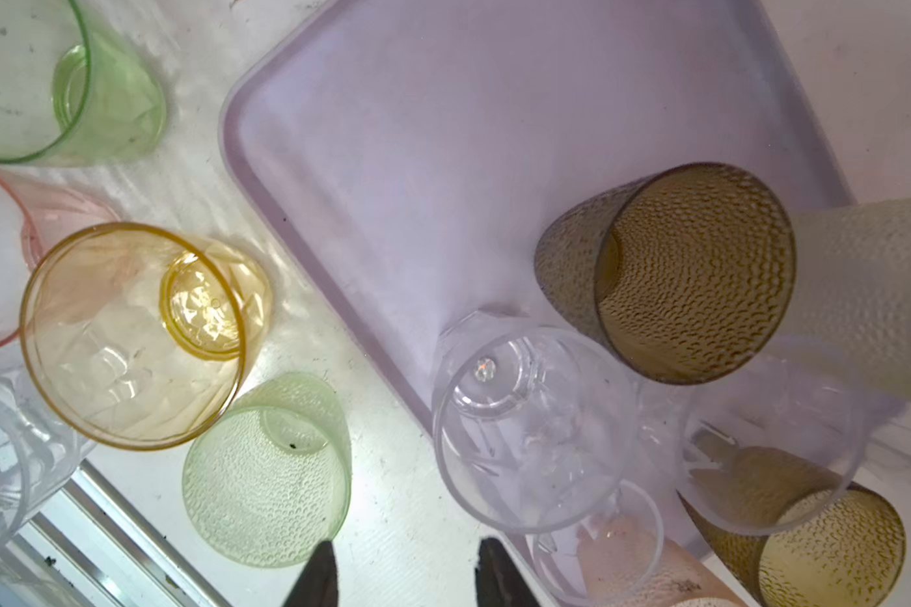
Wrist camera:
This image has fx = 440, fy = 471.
Prompt: Could you work out the full three-part move from my fingertips to the tray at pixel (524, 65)?
Response: 6.2cm right, 9.6cm up and 20.5cm forward to reach the tray.

